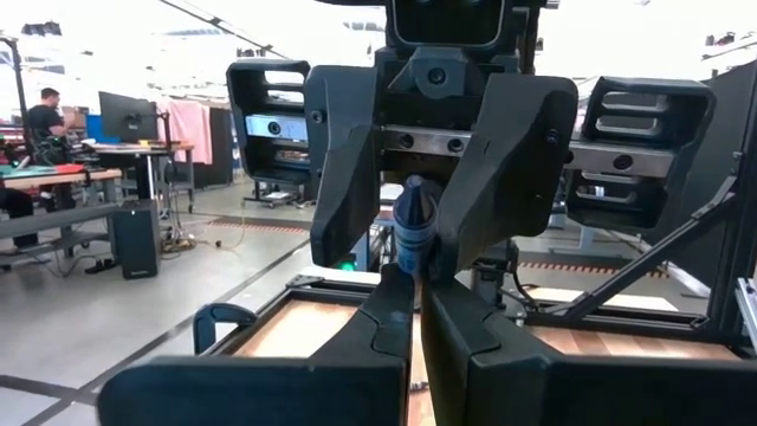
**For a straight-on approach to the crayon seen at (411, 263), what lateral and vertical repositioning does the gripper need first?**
left 0.3 centimeters, up 1.3 centimeters

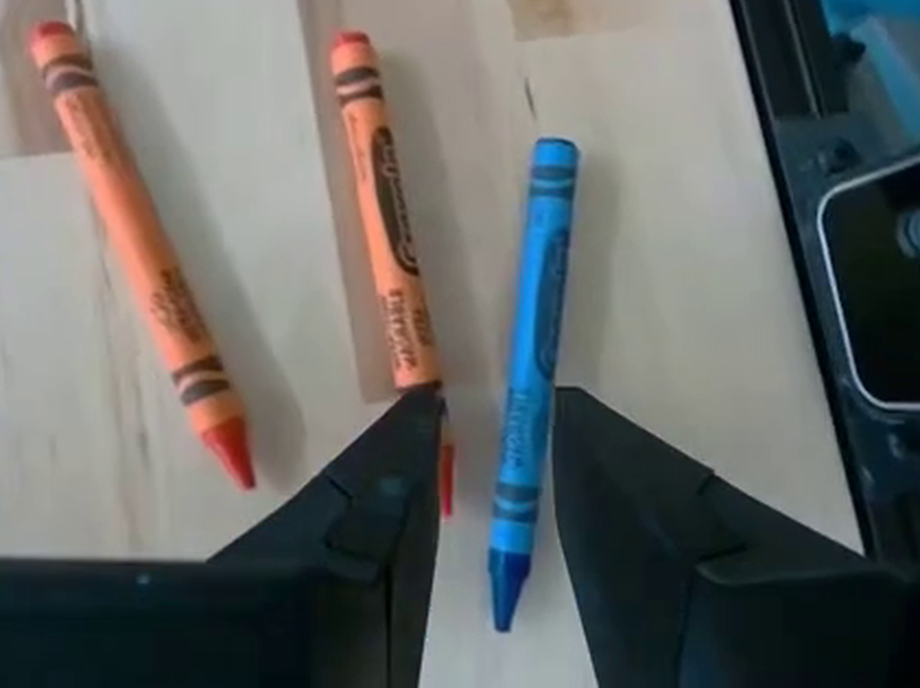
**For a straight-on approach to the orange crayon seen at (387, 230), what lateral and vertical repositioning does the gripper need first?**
left 1.9 centimeters, up 2.3 centimeters

